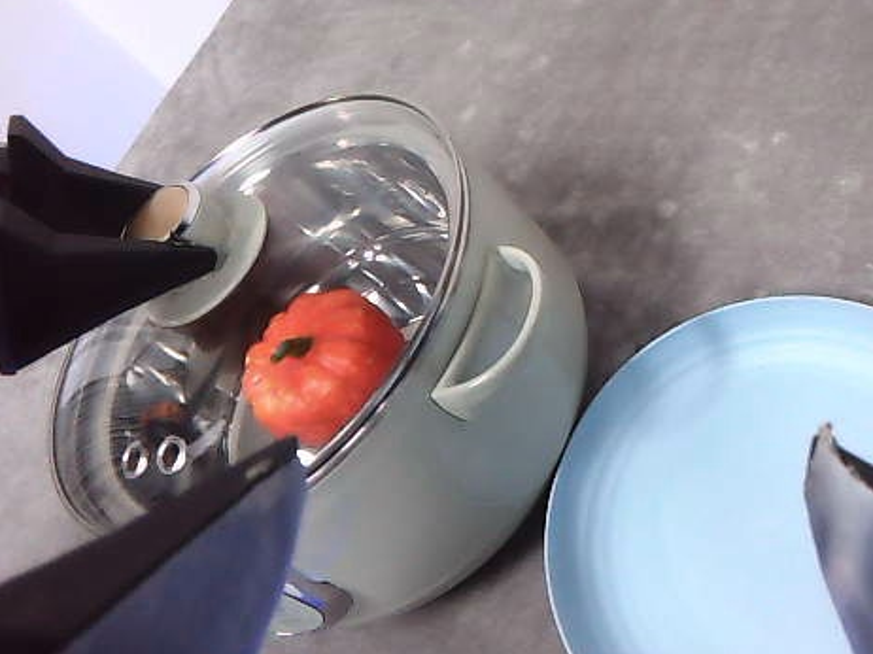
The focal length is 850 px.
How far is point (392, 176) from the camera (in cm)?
45.8
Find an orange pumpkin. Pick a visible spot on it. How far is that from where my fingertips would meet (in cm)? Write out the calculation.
Where the fingertips would meet: pixel (556, 458), depth: about 13.4 cm
Orange pumpkin: pixel (320, 367), depth: about 40.4 cm
Ahead = object depth - fingertip depth = 40.4 - 13.4 = 27.0 cm
Right of the fingertips: about -11.2 cm
Down from the fingertips: about 0.9 cm
Straight-line distance = sqrt(ahead^2 + right^2 + down^2) = sqrt(27.0^2 + (-11.2)^2 + 0.9^2) = 29.2 cm
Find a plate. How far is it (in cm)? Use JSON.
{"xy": [790, 484], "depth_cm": 37.2}
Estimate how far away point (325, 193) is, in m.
0.474
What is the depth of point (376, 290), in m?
0.517
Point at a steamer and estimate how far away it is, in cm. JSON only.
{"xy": [484, 447], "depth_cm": 36.3}
